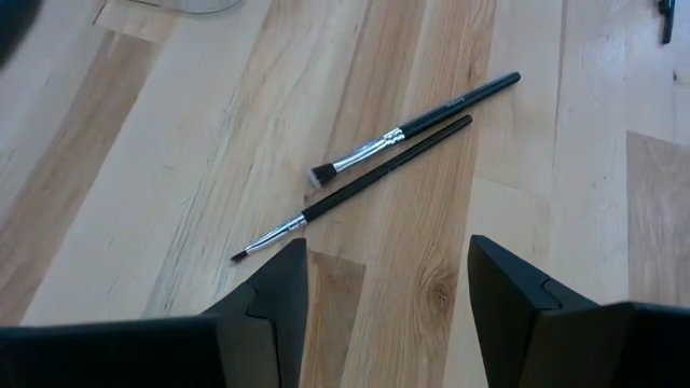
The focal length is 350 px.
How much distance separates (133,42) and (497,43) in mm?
206

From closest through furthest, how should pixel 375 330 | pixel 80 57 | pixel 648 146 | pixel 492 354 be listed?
pixel 492 354
pixel 375 330
pixel 80 57
pixel 648 146

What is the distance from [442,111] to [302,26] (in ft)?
0.303

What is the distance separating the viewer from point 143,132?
0.553 feet

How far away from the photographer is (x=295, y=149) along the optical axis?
17.5 centimetres

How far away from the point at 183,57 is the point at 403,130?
122mm

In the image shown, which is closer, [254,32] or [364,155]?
[364,155]

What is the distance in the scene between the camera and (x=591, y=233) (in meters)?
0.179

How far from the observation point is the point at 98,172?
161mm

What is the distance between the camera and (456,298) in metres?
0.162

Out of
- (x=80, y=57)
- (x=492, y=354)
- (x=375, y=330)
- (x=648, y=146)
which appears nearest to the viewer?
(x=492, y=354)

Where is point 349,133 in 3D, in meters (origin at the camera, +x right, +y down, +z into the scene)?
(0.001, -0.033, 0.181)

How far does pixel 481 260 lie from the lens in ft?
0.302

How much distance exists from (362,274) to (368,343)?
30 millimetres

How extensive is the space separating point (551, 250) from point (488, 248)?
0.105 metres

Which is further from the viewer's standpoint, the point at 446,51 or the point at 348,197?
the point at 446,51

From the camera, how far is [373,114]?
18.5 centimetres

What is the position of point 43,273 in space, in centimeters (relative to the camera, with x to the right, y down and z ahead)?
(-12.8, 3.2, 14.6)

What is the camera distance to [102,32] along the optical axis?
0.182 m

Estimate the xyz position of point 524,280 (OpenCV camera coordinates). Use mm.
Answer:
(38, 18, 74)

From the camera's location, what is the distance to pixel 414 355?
0.501 feet

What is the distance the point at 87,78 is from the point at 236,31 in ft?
0.256

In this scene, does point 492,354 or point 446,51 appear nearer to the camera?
point 492,354
